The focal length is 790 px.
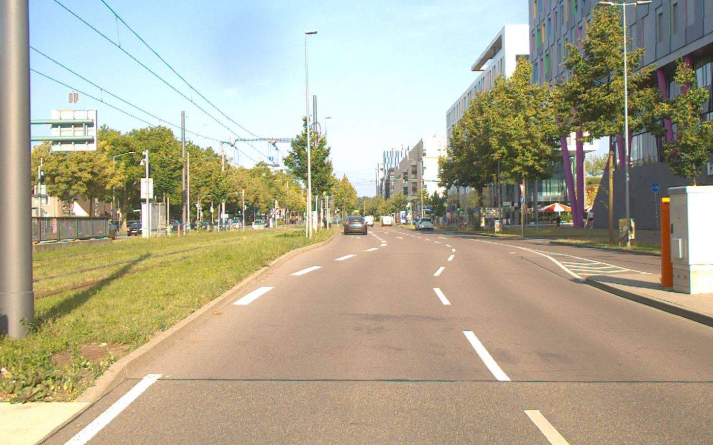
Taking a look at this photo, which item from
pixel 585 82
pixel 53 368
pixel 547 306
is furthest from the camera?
pixel 585 82

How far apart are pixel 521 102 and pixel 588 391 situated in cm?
5222

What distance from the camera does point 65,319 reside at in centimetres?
1029

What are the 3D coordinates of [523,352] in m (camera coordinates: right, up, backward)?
(1.81, -1.35, -8.61)

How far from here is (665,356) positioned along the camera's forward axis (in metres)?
8.33

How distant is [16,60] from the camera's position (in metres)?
8.58

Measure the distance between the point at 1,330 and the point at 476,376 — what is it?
16.7ft

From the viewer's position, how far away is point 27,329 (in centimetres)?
866

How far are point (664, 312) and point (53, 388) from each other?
915cm

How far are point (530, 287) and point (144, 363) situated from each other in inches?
396

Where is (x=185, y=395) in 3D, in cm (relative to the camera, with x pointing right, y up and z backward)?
(-142, -137, -666)

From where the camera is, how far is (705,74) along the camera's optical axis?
5422cm

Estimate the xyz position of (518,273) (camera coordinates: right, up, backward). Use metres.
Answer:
(4.01, -1.21, -19.61)

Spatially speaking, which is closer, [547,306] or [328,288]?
[547,306]

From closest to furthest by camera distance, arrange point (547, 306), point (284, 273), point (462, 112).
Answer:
1. point (547, 306)
2. point (284, 273)
3. point (462, 112)

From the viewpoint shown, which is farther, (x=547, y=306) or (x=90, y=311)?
(x=547, y=306)

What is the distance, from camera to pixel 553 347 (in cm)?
895

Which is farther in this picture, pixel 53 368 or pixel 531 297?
pixel 531 297

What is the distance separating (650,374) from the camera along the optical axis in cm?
754

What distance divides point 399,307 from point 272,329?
297 cm

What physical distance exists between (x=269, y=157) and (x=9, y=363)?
54.6m

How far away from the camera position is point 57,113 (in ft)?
154

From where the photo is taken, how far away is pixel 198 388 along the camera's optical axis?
688cm
